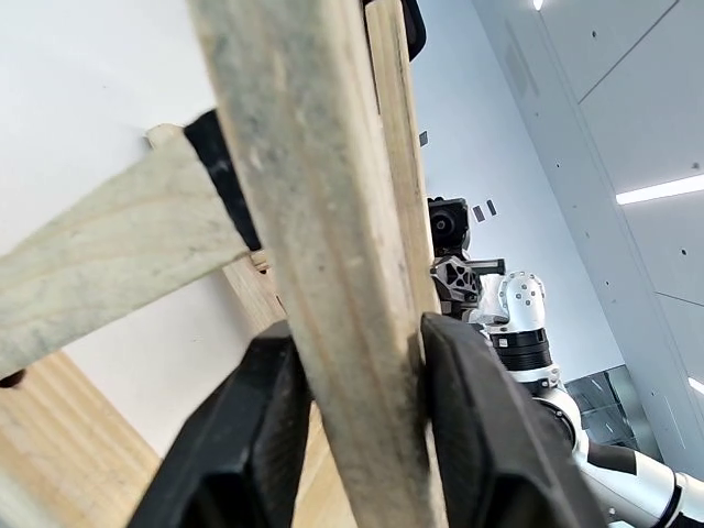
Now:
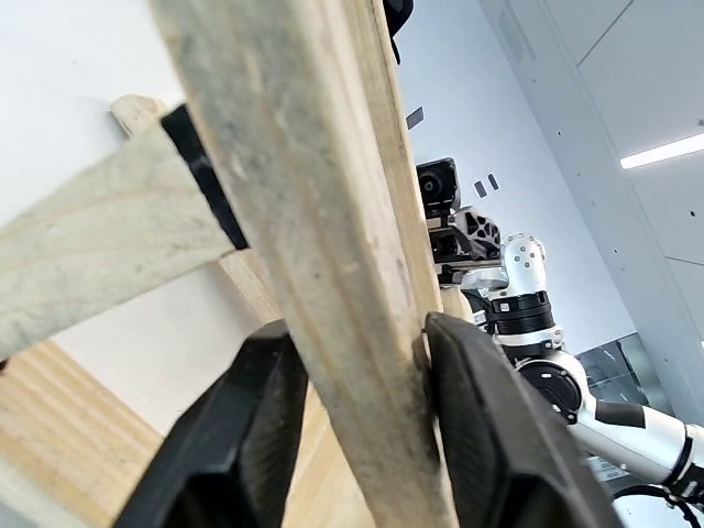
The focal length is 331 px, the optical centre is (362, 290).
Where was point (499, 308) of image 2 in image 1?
[498, 343]
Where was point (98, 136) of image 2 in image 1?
[132, 161]
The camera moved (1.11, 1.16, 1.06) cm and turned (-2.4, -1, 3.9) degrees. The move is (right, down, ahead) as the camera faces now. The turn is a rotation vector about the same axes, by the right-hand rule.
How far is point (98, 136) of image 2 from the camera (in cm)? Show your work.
In image 1: (132, 161)
Lens distortion: small
Without the rotation = (132, 161) rotated by (2.4, 1, -3.9) degrees = (128, 162)
Disparity in x = 128 - 98 = 30 px
Pixels from centre = 128 - 362 = -234 px
Depth = (focal length * move right - pixels from centre * move ahead) / disparity = (331 * 1.11 - (-234) * 1.06) / 30 = (367.41 - (-248.04)) / 30 = 615.45 / 30 = 20.5 cm
